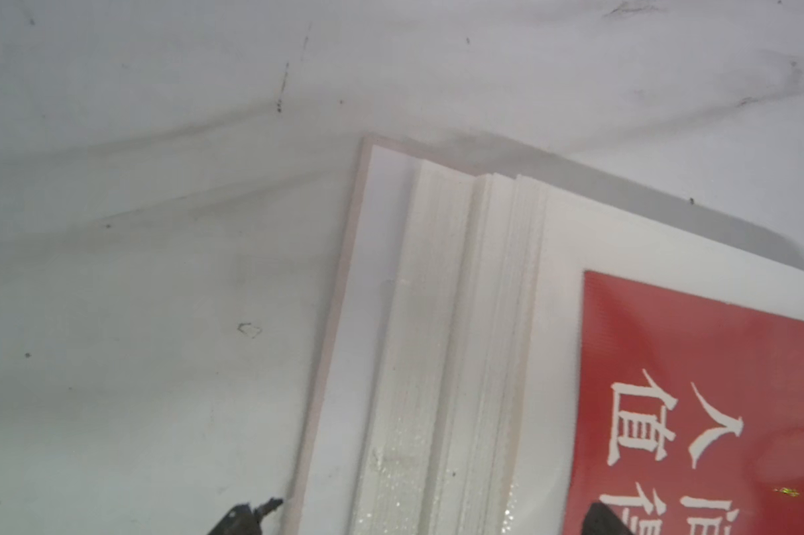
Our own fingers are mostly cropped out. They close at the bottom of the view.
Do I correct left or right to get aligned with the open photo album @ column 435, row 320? I'm going with right.
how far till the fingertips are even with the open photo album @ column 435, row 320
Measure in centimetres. That'd be 7 centimetres.
